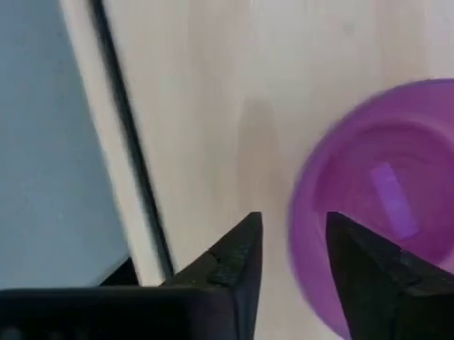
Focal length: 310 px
Estimate how far the purple bowl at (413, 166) sits to the left or right of the gripper tips. (Unit: centimetres) Format: JSON Positive means right. Answer: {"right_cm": 7.0}
If I'm looking through this camera, how far away is the purple bowl, in centimetres? Format: JSON Answer: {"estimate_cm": 16.6}
